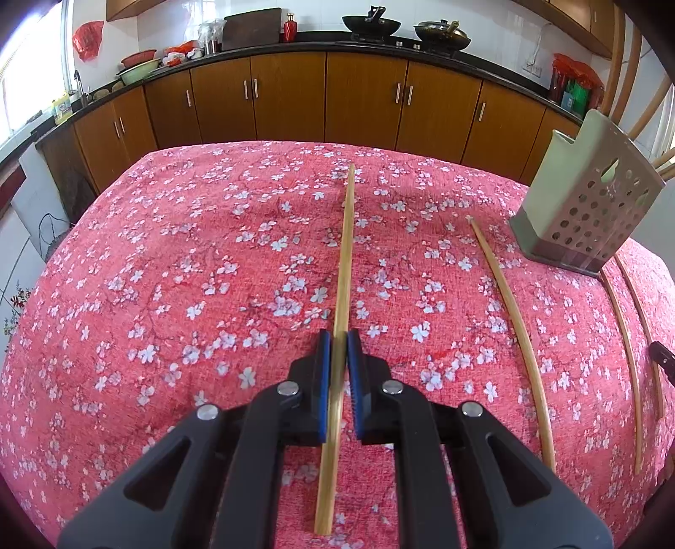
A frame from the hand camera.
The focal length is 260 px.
From the lens, the bamboo chopstick at pixel <344, 262> is about 6 in away.
Relative to the camera, point <429, 377> sits at a depth of 5 in.
Comparing the red floral tablecloth at pixel <190, 275> and point <338, 123>, the smaller distance from the camera belongs to the red floral tablecloth at pixel <190, 275>.
The camera depth at point <294, 486> is 3 in.
Point <333, 360> sits 4 in from the camera.
Measured from the camera, the closer of point <166, 114> and point <281, 308> is point <281, 308>.
